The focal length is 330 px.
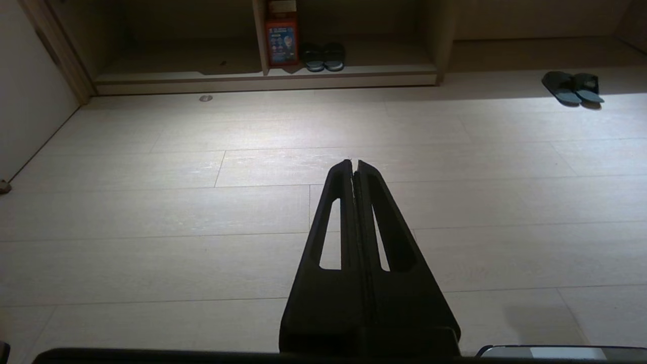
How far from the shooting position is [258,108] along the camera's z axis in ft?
4.70

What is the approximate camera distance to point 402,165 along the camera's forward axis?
3.770 feet

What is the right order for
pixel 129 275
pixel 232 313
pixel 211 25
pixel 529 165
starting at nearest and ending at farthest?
1. pixel 232 313
2. pixel 129 275
3. pixel 529 165
4. pixel 211 25

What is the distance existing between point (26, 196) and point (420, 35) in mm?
1822

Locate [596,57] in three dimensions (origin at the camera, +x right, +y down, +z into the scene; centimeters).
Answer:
(143.2, -67.1, 171.2)

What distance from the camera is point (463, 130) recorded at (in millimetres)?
1285

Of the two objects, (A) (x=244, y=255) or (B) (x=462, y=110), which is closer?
(A) (x=244, y=255)

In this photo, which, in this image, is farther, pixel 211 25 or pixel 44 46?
pixel 211 25

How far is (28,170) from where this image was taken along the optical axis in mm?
1171

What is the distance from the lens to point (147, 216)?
3.291 feet

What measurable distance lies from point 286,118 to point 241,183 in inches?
16.11

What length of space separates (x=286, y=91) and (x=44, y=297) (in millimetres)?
1146

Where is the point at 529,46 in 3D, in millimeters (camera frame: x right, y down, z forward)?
(1151, -778, 1827)

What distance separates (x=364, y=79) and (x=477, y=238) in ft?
2.99

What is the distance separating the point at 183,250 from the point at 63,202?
1.600 feet

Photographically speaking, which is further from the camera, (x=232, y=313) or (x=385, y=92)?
(x=385, y=92)

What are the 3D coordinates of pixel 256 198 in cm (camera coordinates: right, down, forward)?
(-21.3, 4.1, 104.3)

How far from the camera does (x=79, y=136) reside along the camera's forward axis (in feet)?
4.32

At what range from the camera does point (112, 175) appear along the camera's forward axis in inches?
44.87

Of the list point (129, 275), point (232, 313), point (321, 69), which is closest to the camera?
point (232, 313)

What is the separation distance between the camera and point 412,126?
4.312ft

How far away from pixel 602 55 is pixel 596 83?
436 millimetres

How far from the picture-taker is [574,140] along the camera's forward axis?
4.026 feet
